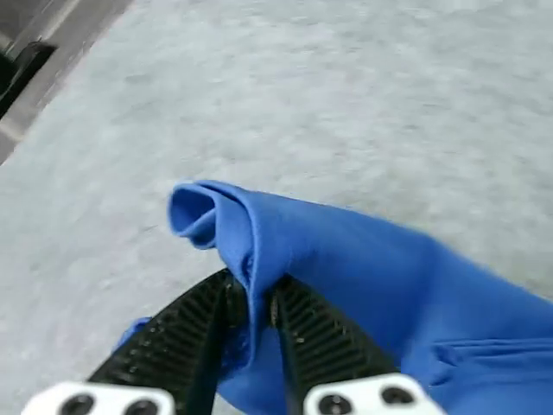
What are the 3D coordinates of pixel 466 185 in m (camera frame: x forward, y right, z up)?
(0.260, 0.131, 0.012)

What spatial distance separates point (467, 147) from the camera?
26.5 centimetres

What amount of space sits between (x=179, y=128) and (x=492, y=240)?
9.01 inches

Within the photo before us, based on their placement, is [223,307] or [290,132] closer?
[223,307]

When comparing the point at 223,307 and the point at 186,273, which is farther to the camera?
the point at 186,273

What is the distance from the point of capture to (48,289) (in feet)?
0.942

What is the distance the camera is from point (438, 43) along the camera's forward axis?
0.281 metres

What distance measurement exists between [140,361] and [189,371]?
0.037 feet

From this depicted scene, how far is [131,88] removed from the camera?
30.8 centimetres

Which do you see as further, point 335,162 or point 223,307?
point 335,162

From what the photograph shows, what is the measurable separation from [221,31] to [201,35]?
1.6 centimetres

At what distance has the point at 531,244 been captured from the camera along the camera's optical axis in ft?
0.811

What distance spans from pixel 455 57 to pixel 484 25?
32 mm

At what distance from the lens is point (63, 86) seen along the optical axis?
319 millimetres

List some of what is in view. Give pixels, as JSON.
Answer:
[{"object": "blue shirt", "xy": [363, 286]}]

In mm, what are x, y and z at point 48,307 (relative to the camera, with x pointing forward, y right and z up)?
(285, -157, -74)

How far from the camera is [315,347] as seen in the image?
0.091 meters

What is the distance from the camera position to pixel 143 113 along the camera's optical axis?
302 mm
